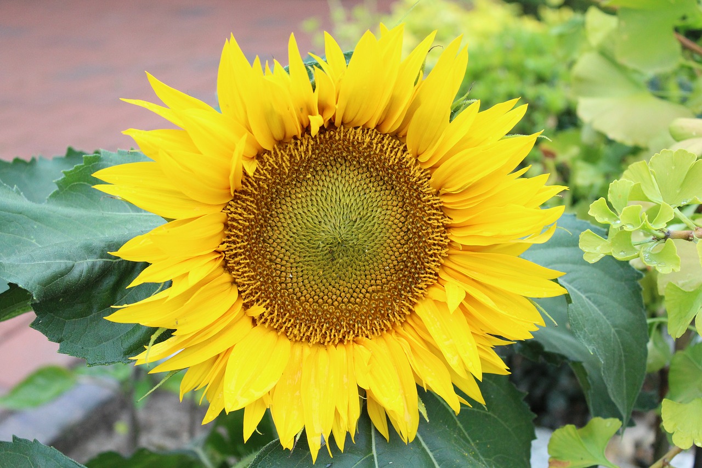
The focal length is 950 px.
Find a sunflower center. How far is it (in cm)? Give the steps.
Location: (334, 237)
Edges: (241, 295), (429, 175)
Span in pixels = sqrt((429 - 241)**2 + (295 - 175)**2) = 223 px
Physical span ~ 11.2 cm
Distance from the camera = focal length * physical span / span in pixels = 950 * 11.2 / 223 = 47.7 cm
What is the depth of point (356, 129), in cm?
46.6
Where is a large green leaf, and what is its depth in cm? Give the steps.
Location: (596, 320)
Edges: (562, 216), (627, 420)
Span in pixels = sqrt((627 - 562)**2 + (420 - 216)**2) = 214 px
Physical span ~ 11.2 cm
Distance from the camera = focal length * physical span / span in pixels = 950 * 11.2 / 214 = 49.7 cm
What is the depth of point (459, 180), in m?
0.453
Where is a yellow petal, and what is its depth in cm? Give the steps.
Location: (290, 398)
Edges: (284, 447), (295, 343)
Span in pixels = sqrt((295 - 284)**2 + (447 - 343)**2) = 105 px
Physical span ~ 4.9 cm
Distance from the camera = focal length * physical span / span in pixels = 950 * 4.9 / 105 = 44.3 cm
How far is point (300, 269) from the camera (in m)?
0.480
